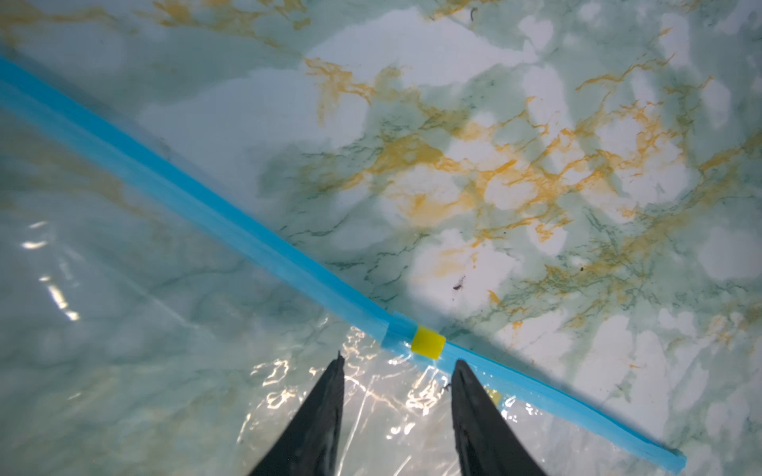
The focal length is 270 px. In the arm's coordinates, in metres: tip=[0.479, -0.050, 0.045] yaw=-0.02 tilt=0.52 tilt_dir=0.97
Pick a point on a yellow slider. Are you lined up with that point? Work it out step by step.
Yellow slider: at (428, 342)
Where the gripper would land: (374, 337)
Offset right in the picture ≈ 0.023 m
Offset up in the picture ≈ -0.002 m
Picture right, in the arm's axes = (cos(yaw), sin(yaw)) = (cos(-0.02), sin(-0.02)) = (1.000, -0.020)
Picture up, in the arm's axes = (-sin(yaw), cos(yaw)) = (0.020, 1.000)
Move = offset right × picture right + offset up × picture up = 0.023 × (1.000, -0.020) + (-0.002) × (0.020, 1.000) = (0.023, -0.002) m
Target = tip + move = (0.479, -0.050) + (0.023, -0.002) = (0.502, -0.052) m
Distance to move = √(0.023² + (-0.002)²) = 0.023 m
Lined up (within 0.02 m)? 0.023 ≥ 0.02, so no
